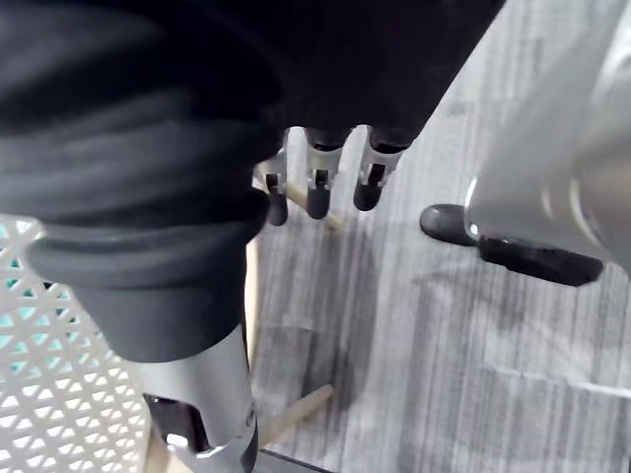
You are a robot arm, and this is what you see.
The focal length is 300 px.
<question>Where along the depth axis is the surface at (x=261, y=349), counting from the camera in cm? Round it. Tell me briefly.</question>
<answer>Roughly 69 centimeters from the viewpoint.</answer>
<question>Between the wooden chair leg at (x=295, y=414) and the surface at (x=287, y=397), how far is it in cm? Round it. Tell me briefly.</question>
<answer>Roughly 19 centimeters.</answer>
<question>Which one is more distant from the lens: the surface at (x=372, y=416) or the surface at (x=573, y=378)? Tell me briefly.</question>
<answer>the surface at (x=372, y=416)</answer>
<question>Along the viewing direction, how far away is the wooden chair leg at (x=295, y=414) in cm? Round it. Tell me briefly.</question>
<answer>Roughly 48 centimeters from the viewpoint.</answer>
